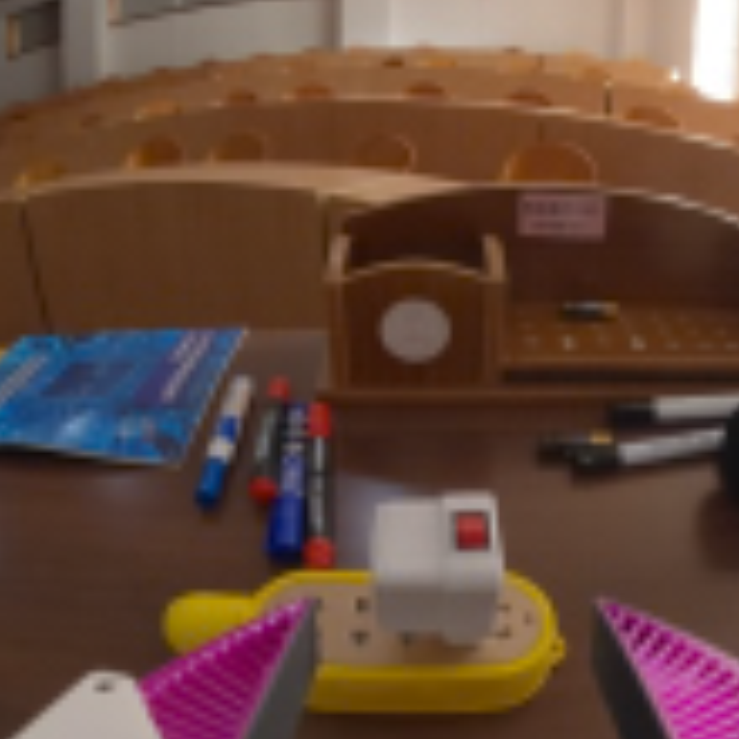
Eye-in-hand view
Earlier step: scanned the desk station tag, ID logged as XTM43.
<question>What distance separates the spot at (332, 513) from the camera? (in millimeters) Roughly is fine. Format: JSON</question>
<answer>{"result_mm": 347}</answer>
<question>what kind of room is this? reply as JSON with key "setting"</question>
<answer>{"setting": "lecture hall"}</answer>
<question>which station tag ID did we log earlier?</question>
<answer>XTM43</answer>
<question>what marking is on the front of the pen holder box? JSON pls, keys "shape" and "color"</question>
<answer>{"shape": "circle", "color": "light grey"}</answer>
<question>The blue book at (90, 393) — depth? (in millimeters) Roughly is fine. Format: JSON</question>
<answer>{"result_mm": 474}</answer>
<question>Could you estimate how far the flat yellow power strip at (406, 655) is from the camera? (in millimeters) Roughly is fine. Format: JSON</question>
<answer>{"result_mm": 224}</answer>
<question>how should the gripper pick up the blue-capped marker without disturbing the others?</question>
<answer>Grip it gently across its barrel and lift straight up so the neighbouring markers don't roll.</answer>
